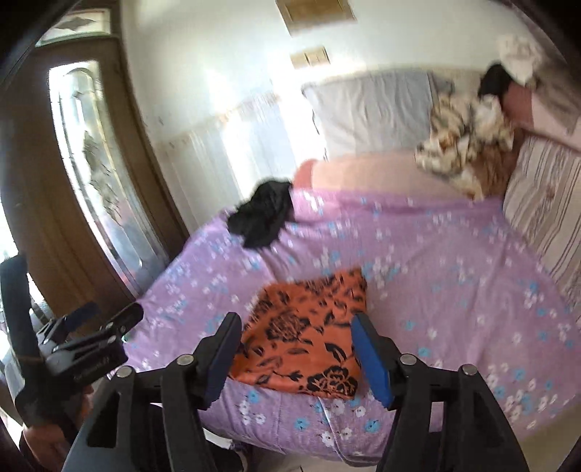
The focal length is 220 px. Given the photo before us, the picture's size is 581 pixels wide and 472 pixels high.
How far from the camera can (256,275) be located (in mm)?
666

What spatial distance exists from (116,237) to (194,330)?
84.4cm

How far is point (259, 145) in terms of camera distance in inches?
41.66

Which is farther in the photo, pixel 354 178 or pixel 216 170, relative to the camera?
pixel 216 170

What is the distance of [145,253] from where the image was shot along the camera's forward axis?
109.4 centimetres

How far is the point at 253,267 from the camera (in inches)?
27.99

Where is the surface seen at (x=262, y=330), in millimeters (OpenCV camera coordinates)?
(-61, 141, 406)

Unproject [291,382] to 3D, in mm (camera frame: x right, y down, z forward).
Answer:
(-4, 191, 300)

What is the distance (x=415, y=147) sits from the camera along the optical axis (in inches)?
29.42

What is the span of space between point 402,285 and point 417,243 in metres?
0.184

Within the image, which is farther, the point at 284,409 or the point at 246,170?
the point at 246,170

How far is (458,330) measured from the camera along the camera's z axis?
325 mm

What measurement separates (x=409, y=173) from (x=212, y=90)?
1072mm

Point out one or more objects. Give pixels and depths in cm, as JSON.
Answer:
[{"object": "crumpled black garment", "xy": [263, 218], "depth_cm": 85.0}, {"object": "purple flowered bedsheet", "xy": [454, 283], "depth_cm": 42.2}]

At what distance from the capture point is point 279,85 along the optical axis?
84.6 centimetres

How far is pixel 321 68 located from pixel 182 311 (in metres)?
1.142

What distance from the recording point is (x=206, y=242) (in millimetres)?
956

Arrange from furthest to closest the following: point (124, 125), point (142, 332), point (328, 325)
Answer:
point (124, 125) > point (142, 332) > point (328, 325)
